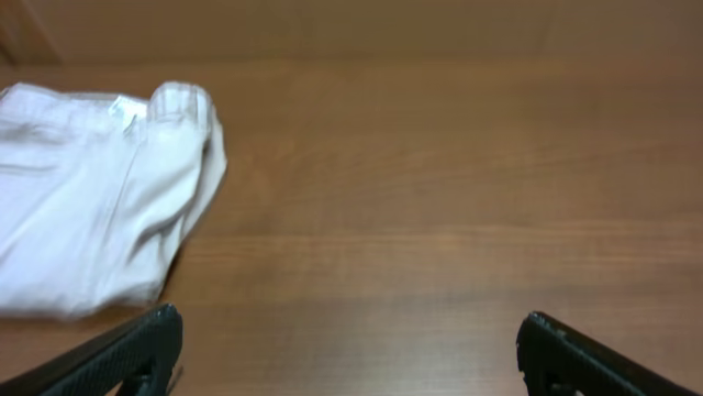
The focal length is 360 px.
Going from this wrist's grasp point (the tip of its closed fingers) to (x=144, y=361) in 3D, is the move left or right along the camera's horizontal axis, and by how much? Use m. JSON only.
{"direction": "left", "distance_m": 0.046}

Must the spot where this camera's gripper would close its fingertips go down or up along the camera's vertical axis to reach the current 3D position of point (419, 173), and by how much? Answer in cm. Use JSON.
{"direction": "up", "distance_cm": 6.3}

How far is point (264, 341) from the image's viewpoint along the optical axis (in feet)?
0.907

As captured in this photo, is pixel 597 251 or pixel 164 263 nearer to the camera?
pixel 164 263

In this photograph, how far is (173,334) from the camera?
0.092 m

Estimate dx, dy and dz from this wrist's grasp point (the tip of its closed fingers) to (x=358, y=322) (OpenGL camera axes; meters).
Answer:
(0.006, -0.066, -0.193)

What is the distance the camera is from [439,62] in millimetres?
598

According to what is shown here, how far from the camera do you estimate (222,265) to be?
323mm

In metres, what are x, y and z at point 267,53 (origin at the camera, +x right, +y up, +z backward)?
(-0.144, 0.245, -0.599)

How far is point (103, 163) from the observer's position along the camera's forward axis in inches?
12.67

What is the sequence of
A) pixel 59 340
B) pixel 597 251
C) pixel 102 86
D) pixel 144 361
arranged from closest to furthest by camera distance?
pixel 144 361 < pixel 59 340 < pixel 597 251 < pixel 102 86

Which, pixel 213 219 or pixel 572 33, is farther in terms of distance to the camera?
pixel 572 33

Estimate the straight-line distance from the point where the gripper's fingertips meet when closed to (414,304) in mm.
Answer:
218

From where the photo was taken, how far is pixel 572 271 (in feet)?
1.055

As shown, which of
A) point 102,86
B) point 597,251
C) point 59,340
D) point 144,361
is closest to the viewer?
point 144,361

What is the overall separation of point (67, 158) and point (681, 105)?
0.779 m

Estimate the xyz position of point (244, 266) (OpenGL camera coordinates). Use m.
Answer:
(-0.098, -0.061, -0.323)

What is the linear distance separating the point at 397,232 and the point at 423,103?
23.9cm

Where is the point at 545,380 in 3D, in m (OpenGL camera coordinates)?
(0.046, -0.043, -0.084)

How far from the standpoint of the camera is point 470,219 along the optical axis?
363mm

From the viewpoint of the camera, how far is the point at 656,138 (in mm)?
460

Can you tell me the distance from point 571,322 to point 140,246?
35.9 centimetres

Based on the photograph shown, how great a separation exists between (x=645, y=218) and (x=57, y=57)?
2.833 ft

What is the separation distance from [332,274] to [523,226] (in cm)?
19.8

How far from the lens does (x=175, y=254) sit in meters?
0.313

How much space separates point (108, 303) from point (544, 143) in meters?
0.489
